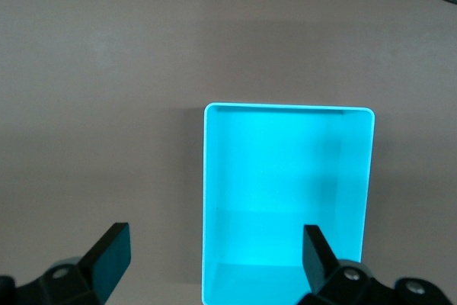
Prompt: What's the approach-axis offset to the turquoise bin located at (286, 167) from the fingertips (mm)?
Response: 356 mm or so.

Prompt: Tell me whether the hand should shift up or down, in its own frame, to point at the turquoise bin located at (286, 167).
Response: Move the gripper down.

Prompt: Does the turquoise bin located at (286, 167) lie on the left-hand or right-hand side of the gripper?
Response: Right, as far as I can tell.

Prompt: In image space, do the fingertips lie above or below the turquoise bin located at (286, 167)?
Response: In the image, the fingertips are below the turquoise bin located at (286, 167).

